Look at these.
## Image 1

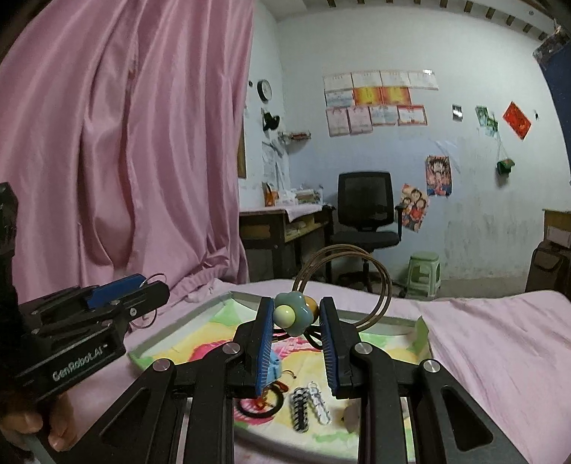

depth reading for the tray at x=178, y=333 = 11.7 inches.
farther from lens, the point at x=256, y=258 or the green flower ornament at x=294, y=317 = The point at x=256, y=258.
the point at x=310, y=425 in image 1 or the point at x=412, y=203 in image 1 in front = The point at x=310, y=425 in image 1.
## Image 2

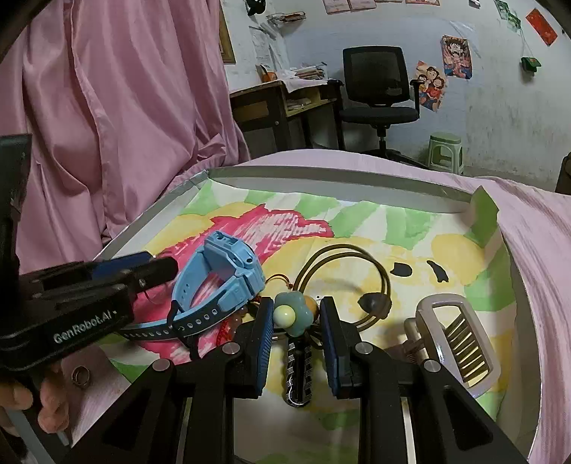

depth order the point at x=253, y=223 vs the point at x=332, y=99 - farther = The point at x=332, y=99.
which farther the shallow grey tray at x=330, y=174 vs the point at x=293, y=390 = The shallow grey tray at x=330, y=174.
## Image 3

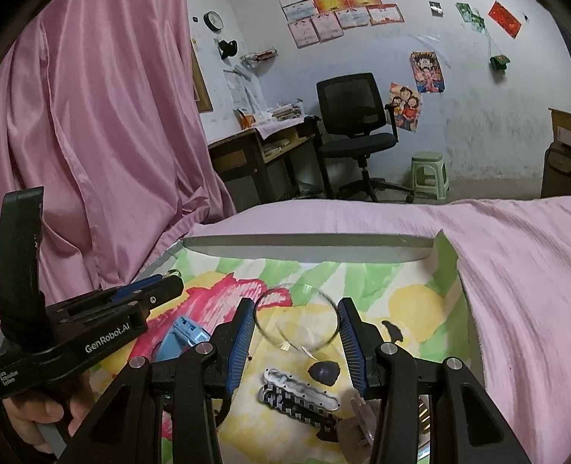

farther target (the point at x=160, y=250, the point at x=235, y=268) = The point at x=160, y=250.
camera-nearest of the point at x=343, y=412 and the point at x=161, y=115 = The point at x=343, y=412.
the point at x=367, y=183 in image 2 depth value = 9.2 inches.
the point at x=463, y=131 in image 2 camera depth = 51.8 inches.
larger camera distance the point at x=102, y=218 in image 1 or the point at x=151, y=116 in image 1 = The point at x=151, y=116 in image 1.
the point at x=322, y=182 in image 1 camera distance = 81.2 inches.
